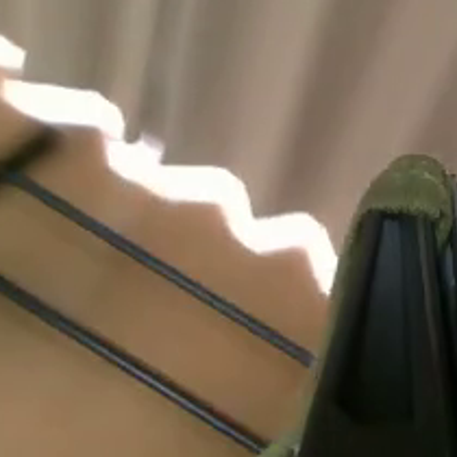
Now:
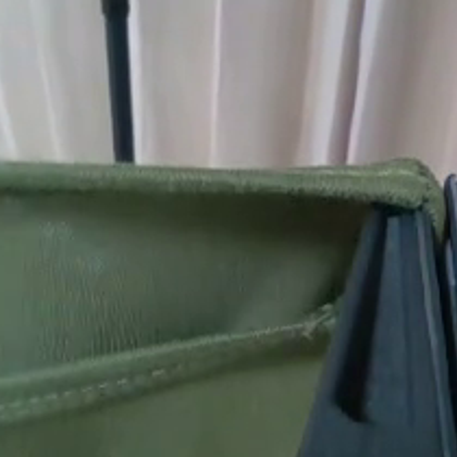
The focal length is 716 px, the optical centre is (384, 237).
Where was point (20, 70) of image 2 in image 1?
out of view
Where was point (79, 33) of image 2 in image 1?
out of view
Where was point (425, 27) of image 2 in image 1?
out of view
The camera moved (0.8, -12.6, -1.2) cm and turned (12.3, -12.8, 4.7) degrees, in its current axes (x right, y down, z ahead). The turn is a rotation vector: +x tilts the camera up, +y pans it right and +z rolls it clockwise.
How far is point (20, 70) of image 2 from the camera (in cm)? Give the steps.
Same point in image 1: out of view, so can't triangulate
Estimated depth: about 112.6 cm
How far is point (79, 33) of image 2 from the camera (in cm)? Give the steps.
Same point in image 1: out of view, so can't triangulate
Estimated depth: about 101.4 cm
